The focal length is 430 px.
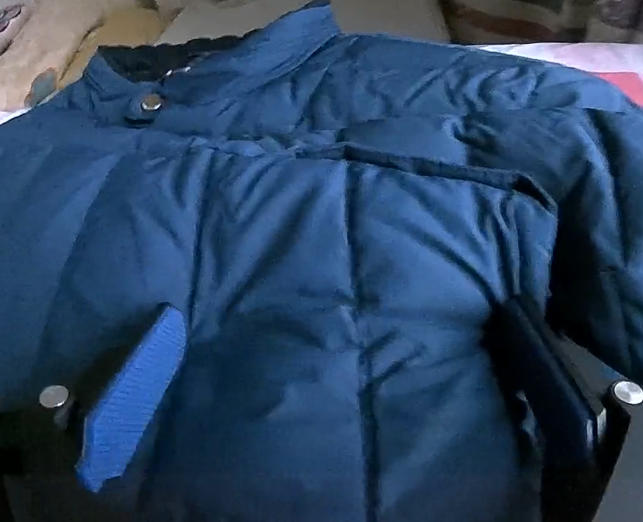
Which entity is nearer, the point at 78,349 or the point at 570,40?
the point at 78,349

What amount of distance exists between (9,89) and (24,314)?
833mm

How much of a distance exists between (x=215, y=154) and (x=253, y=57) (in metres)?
0.105

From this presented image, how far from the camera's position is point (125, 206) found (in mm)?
138

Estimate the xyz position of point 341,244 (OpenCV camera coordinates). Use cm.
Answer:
(0.5, -0.4, 11.4)

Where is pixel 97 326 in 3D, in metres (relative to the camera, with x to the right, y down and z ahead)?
(-0.065, 0.021, 0.113)

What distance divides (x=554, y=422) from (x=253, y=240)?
0.090m

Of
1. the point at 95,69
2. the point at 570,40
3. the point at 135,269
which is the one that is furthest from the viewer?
the point at 570,40

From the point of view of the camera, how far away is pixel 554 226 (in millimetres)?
109

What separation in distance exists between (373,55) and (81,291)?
0.187 metres

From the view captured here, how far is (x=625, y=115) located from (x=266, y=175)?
0.440 ft

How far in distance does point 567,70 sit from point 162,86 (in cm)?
23.3

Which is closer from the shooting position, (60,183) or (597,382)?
(597,382)

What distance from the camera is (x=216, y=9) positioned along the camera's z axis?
2.420 ft

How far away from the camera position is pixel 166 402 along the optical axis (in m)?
0.103

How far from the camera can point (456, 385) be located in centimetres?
9.5

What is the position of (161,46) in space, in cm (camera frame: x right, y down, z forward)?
(-13.0, -16.5, 29.3)

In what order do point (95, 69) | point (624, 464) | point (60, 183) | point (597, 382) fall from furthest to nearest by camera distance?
point (95, 69) → point (60, 183) → point (597, 382) → point (624, 464)

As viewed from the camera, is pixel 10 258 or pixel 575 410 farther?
pixel 10 258

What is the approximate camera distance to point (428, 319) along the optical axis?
0.103 metres

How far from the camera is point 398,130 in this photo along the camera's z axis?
150 mm

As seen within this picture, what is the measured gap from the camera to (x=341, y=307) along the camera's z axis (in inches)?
4.19

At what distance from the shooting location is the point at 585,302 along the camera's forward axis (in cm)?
10.1
